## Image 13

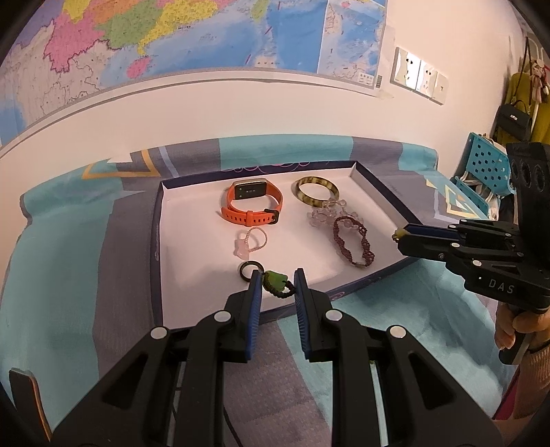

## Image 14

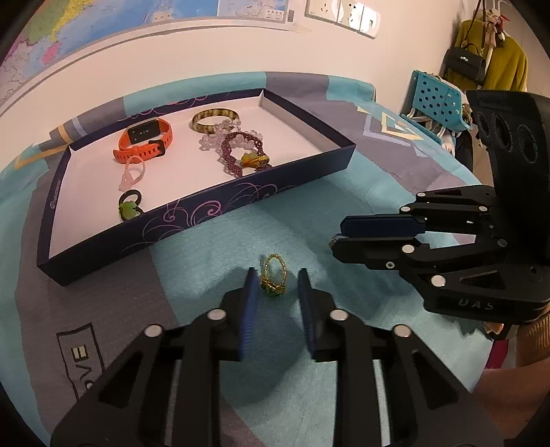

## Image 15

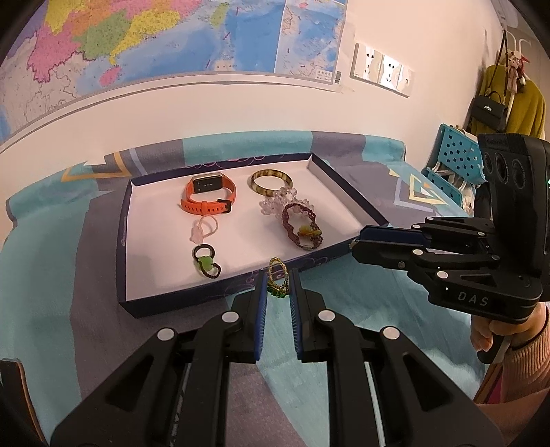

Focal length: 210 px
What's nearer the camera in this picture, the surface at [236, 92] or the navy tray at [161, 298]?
the navy tray at [161, 298]

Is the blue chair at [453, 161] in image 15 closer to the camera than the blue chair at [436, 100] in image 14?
no

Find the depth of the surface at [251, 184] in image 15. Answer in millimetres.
298 mm

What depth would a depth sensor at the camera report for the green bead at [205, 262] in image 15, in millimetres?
186 mm

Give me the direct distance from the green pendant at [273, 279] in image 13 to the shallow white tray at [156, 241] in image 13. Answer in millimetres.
122 mm

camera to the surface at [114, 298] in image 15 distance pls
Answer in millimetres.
147 mm

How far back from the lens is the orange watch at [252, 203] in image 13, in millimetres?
259 mm

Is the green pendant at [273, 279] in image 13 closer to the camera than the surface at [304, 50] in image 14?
yes

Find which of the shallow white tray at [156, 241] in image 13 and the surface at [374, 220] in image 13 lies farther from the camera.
the surface at [374, 220] in image 13

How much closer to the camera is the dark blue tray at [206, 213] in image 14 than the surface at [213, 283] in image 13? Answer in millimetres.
33 mm

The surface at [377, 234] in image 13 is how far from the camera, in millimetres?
245 mm

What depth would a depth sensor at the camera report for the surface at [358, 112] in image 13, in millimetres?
355 mm

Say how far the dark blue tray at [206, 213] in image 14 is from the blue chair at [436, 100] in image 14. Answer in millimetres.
895 mm

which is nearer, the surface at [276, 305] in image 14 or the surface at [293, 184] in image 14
the surface at [276, 305] in image 14

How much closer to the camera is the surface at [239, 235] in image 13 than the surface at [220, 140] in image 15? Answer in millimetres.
115 mm

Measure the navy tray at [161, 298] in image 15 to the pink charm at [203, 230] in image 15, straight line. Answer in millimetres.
104 mm

